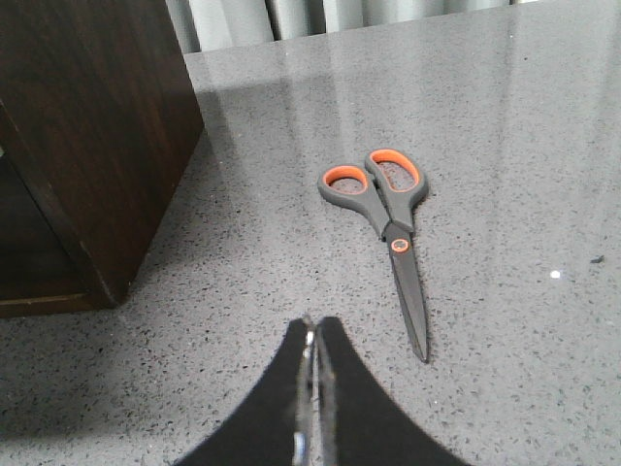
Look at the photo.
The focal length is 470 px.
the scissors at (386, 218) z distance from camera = 32.4 centimetres
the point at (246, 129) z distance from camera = 48.9 centimetres
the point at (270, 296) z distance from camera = 29.6 centimetres
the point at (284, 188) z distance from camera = 39.1 centimetres
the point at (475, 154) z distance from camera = 38.7 centimetres
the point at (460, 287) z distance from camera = 27.8 centimetres
